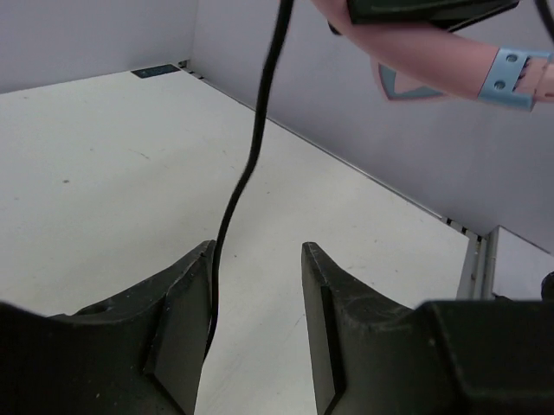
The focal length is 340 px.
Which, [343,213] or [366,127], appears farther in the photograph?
[366,127]

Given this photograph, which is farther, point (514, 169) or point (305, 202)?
point (514, 169)

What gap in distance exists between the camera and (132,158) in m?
0.482

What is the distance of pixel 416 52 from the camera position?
0.165 m

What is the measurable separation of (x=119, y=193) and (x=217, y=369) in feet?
0.821

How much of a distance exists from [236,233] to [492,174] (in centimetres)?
46.4

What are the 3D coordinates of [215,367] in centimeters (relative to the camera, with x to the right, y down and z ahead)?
(-5.0, 14.2, 30.6)

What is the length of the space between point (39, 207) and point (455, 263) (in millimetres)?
567

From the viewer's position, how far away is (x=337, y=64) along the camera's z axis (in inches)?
24.93

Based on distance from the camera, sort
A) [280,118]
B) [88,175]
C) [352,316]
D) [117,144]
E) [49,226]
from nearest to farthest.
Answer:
[352,316] < [49,226] < [88,175] < [117,144] < [280,118]

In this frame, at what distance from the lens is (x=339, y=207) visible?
0.537m

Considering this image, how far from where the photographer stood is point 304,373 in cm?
32.6

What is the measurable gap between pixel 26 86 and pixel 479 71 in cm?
62.6

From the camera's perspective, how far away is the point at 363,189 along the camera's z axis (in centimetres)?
59.3

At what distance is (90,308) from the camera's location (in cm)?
7.7

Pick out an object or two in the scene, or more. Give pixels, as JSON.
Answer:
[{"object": "cord", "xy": [259, 112]}]

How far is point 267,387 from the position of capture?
0.307 metres

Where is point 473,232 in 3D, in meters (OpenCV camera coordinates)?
(0.385, 0.040, 0.638)
